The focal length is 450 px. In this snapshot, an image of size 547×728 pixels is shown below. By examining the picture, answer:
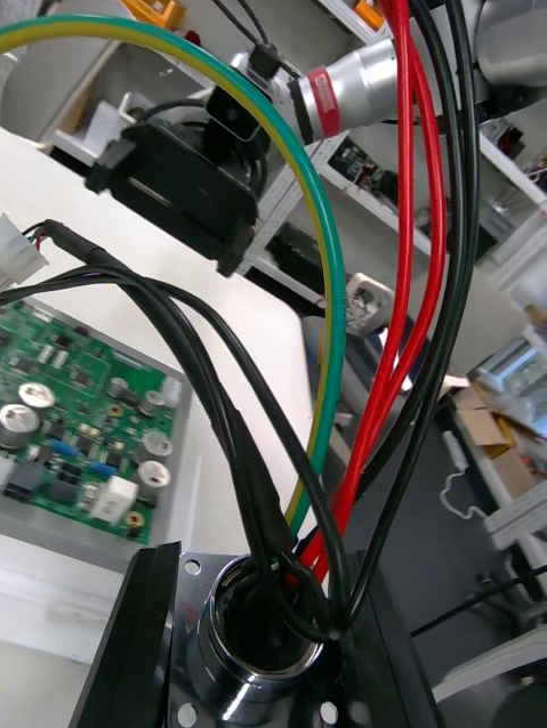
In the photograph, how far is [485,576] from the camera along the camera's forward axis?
85.05 inches

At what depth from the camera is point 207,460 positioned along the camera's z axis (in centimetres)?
52.1

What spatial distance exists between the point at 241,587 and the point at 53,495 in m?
0.163

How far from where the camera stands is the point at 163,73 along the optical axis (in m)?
2.448

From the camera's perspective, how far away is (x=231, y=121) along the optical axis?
324 mm

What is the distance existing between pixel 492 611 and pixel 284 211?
233.9cm

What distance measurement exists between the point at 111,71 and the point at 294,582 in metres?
3.023

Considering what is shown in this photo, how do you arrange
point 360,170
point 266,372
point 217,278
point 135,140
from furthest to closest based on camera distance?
point 360,170 > point 217,278 > point 266,372 > point 135,140

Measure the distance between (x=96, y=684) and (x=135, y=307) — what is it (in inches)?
24.19

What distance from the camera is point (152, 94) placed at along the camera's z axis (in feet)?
8.225

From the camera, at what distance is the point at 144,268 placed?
738 mm

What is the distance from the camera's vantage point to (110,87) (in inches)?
97.95

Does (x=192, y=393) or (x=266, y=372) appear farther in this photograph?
(x=266, y=372)

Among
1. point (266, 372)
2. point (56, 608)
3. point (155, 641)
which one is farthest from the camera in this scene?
point (266, 372)

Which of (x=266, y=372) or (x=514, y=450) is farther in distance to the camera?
(x=514, y=450)

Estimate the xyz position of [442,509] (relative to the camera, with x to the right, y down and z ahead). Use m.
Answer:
(0.891, 0.769, 2.364)

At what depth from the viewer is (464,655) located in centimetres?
170.4

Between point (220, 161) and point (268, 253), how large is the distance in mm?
2617

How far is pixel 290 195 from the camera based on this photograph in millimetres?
2636

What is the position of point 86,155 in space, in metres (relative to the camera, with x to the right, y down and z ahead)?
(-1.055, -1.177, 2.489)

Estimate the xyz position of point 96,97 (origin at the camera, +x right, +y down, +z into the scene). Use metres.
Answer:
(-1.007, -1.522, 2.509)

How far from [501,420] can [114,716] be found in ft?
10.928

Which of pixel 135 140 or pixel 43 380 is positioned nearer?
pixel 43 380
